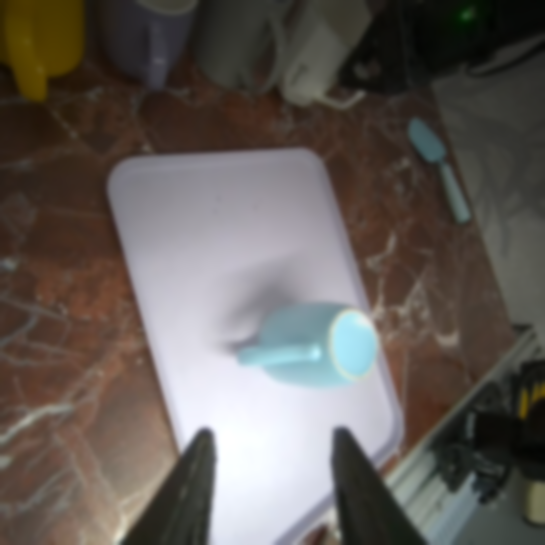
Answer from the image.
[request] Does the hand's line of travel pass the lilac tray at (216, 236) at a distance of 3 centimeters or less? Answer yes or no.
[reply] No
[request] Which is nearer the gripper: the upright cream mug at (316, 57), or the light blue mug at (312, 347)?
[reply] light blue mug
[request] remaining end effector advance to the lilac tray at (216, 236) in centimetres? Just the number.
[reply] 25.0
